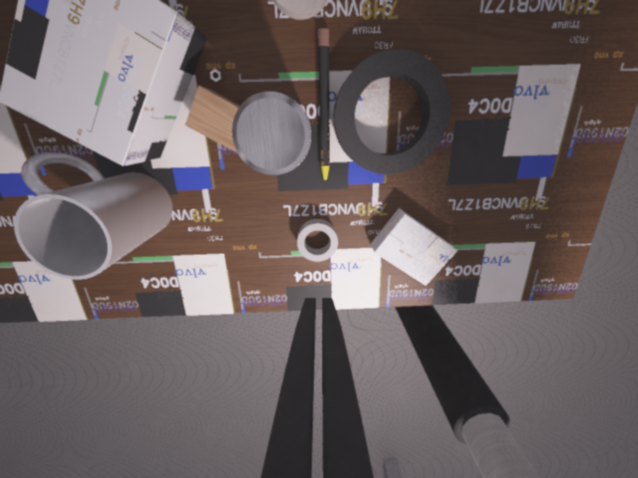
end effector lateral offset to the can at (271, 132) (inches):
left: 1.2
end effector tip to the roll of tape at (427, 95) distance (inches):
10.5
the roll of tape at (317, 252) forward offset from the gripper tips along the tool axis (inches):
9.4
up/down move to align with the pen at (324, 100) (tool frame) (inches):
up: 3.4
the nut at (212, 75) alignment move from the gripper's centerline (inches):
left: 4.2, then up: 4.3
end effector to the box at (412, 247) axial (inches):
8.9
the block at (212, 117) separation from fingertips (inches):
9.4
camera range to the mug at (74, 230) (inches):
11.3
